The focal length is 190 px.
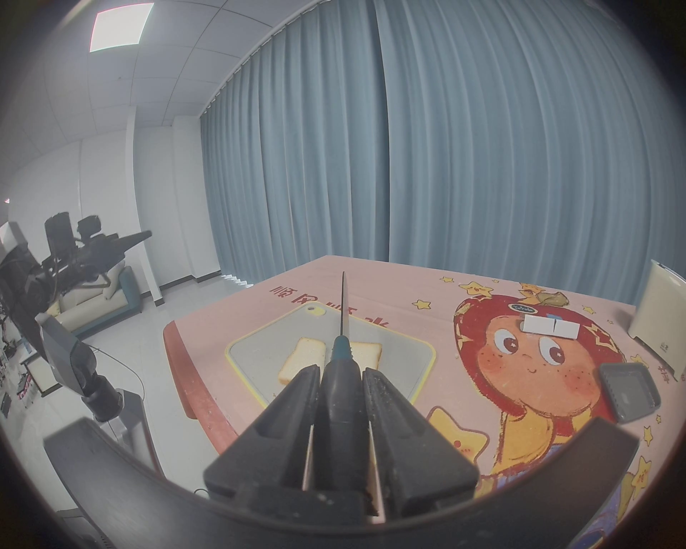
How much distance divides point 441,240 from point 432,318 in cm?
79.5

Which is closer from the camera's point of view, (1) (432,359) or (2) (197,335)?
(1) (432,359)

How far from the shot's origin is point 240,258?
7.540 ft

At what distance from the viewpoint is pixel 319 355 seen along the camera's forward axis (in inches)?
8.79

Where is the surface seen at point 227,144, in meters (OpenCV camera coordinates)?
(-1.392, -1.567, 1.729)

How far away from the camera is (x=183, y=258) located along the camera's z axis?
8.280 ft

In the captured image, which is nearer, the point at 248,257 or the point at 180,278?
the point at 248,257

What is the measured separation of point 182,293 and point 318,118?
9.525ft

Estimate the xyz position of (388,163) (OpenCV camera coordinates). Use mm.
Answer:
(258, -628, 938)

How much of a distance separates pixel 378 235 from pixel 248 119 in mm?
1824

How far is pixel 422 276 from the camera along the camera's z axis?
47.6 centimetres

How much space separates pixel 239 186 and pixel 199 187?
4.161 ft

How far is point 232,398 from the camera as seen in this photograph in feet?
0.56

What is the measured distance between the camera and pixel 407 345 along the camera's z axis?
0.803ft

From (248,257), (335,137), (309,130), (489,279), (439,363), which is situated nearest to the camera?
(439,363)

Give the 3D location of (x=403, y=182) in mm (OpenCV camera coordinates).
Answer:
(330, -497, 915)

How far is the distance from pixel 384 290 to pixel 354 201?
0.86 metres

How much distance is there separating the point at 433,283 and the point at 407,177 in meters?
0.74

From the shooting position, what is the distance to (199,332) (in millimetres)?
286

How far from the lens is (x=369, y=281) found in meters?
0.47

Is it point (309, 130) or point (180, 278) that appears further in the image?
point (180, 278)

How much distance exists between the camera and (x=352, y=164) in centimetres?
103.4

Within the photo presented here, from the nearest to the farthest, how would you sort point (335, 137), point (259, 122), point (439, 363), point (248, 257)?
1. point (439, 363)
2. point (335, 137)
3. point (259, 122)
4. point (248, 257)
